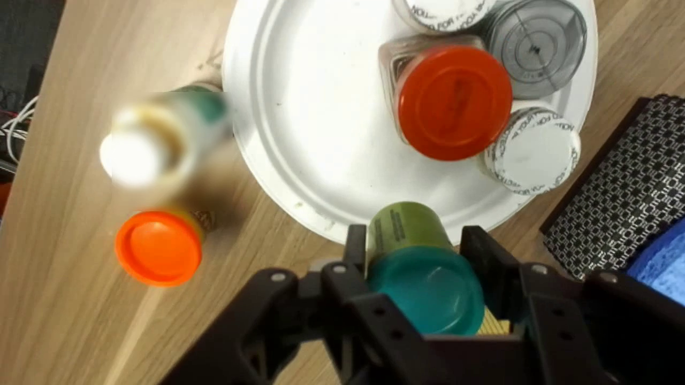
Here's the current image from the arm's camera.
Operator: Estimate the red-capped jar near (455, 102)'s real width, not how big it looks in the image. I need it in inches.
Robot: 1.7 inches
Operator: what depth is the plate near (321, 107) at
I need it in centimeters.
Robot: 25.6 centimeters
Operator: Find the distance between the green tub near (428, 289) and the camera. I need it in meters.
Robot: 0.146 meters
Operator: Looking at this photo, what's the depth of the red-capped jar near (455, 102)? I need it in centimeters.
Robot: 14.7 centimeters
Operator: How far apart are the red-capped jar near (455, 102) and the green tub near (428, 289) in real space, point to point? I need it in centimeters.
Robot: 7.1 centimeters
